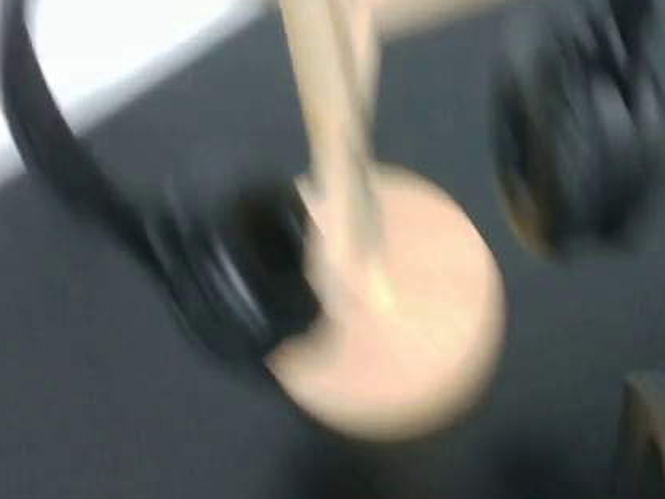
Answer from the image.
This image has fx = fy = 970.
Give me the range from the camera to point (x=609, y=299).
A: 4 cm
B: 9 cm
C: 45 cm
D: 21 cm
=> C
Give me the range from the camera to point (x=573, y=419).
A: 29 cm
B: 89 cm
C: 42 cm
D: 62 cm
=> C
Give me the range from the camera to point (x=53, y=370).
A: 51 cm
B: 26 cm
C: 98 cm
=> A
